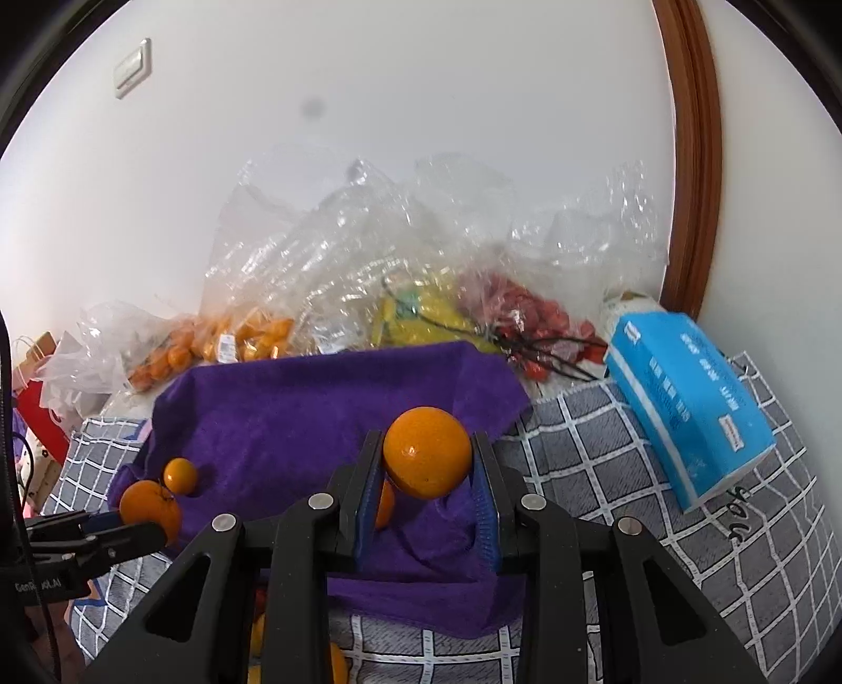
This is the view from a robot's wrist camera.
To move the grey checked cloth at (609, 466) onto the spot where the orange at (425, 445) is, which way and how far in camera left/right, up/down and forward/back? No need to be exact.

13cm to the left / 5cm up / 10cm back.

To sit in the horizontal centre of the image, should the purple towel at (267, 431) move right or left?

Right.

From the blue tissue pack at (697, 431), in which camera directions and by how much does the grey checked cloth at (609, 466) lie? Left/right, up/down, forward/back please. No need to be exact.

4cm to the left / 3cm down / 5cm forward.

If the robot picked up the blue tissue pack and set it down at the purple towel at (267, 431), would the object move farther from the camera or closer to the camera?

Farther.

